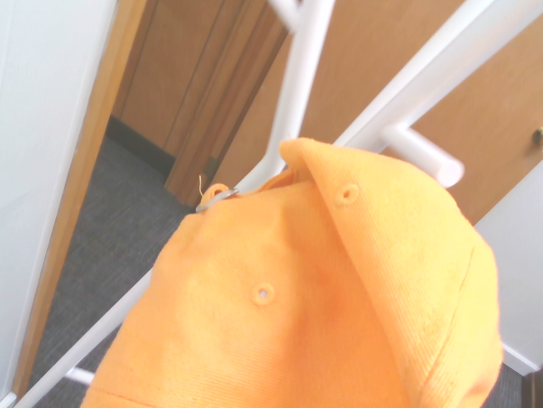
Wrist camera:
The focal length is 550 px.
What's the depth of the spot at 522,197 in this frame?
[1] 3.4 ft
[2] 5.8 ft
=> 2
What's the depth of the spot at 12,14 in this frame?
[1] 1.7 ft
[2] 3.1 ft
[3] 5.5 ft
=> 1
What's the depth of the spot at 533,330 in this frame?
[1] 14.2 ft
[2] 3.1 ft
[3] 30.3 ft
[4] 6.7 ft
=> 4
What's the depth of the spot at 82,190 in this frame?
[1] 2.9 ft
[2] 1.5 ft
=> 1
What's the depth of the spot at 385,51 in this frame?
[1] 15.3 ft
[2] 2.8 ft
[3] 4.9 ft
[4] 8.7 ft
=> 3
